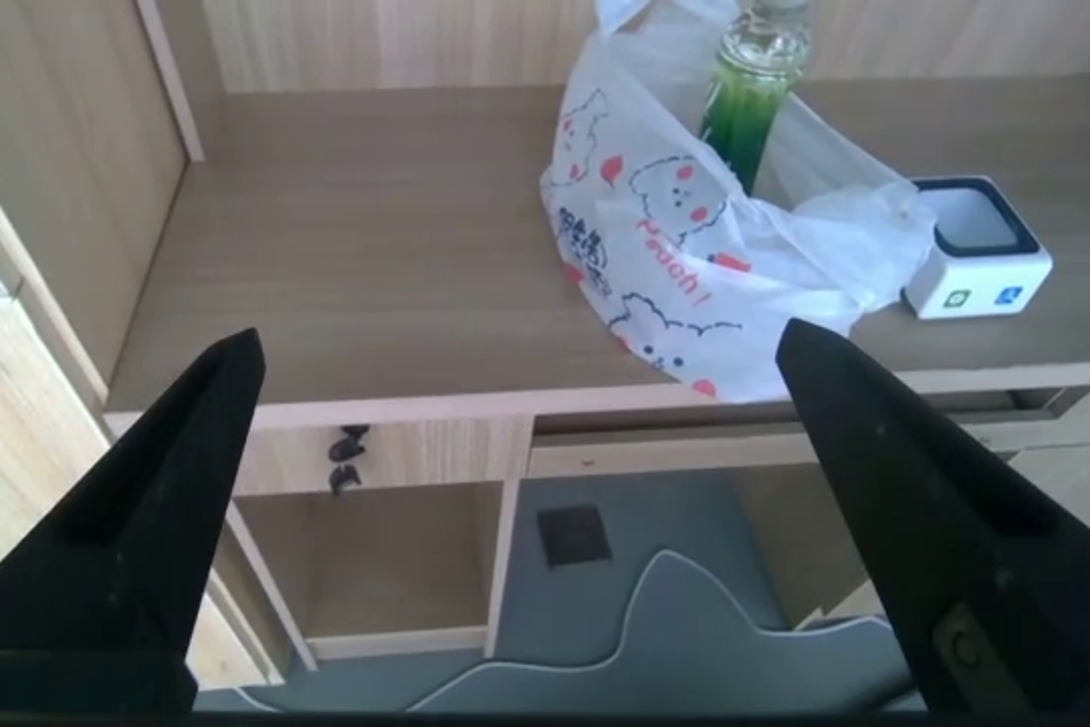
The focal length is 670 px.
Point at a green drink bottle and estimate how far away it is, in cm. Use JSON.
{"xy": [764, 53], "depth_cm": 48.3}
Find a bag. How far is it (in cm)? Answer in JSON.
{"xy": [701, 263], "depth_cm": 42.9}
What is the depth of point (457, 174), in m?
0.64
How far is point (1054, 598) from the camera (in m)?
0.07
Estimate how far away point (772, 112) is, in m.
0.52
